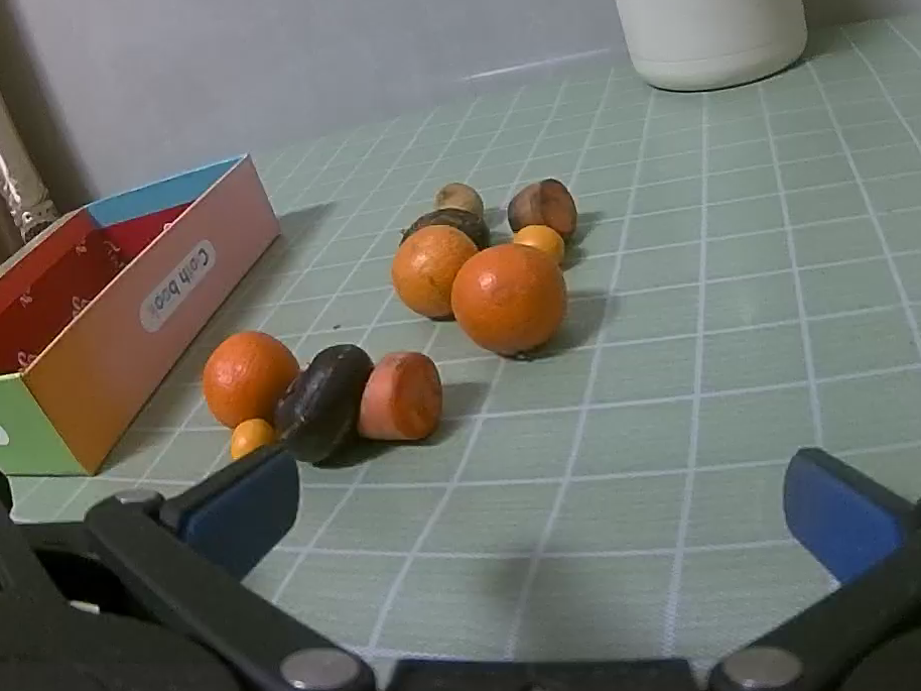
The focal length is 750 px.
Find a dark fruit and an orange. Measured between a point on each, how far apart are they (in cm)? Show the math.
Dark fruit: pixel (318, 412), depth ≈ 23.8 cm
Orange: pixel (509, 298), depth ≈ 26.2 cm
Offset in the image plane ≈ 7.3 cm
Depth offset = 26.2 - 23.8 = 2.4 cm
Distance = √(offset in the image plane² + depth offset²) = √(7.3² + 2.4²) = 7.7 cm
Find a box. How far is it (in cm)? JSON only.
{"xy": [33, 380], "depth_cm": 26.1}
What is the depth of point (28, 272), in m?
0.43
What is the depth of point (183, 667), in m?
0.05
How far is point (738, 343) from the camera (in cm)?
25.2
